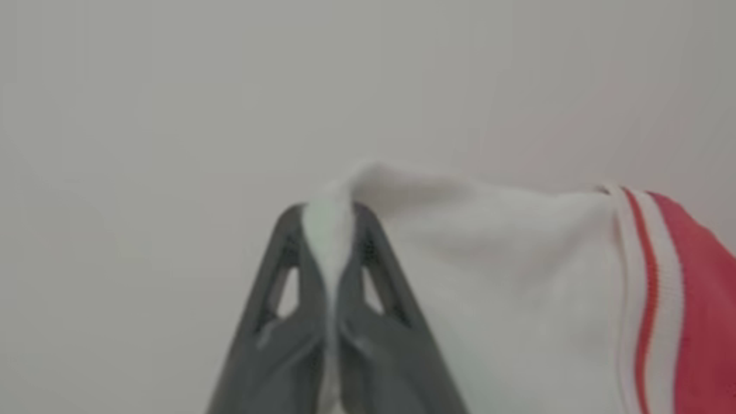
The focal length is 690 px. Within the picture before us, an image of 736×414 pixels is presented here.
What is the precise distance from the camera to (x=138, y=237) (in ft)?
0.927

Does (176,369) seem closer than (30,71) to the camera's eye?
No

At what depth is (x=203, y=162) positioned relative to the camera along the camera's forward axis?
278mm

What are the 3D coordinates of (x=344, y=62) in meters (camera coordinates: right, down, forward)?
(-0.009, -0.055, 0.261)

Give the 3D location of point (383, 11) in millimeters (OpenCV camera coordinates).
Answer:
(6, -74, 260)

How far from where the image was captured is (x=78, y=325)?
0.936 feet

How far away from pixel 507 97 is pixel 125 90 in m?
0.149

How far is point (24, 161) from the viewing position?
0.865 ft

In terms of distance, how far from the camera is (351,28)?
0.259m

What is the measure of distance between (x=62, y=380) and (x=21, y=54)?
134 mm

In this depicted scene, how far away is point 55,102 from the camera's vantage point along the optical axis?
0.259 meters

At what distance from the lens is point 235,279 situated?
0.292 metres

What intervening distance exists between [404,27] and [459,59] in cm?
2.5

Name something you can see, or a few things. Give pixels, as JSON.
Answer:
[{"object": "white sleeve", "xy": [500, 310]}]

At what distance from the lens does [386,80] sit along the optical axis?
0.263 meters
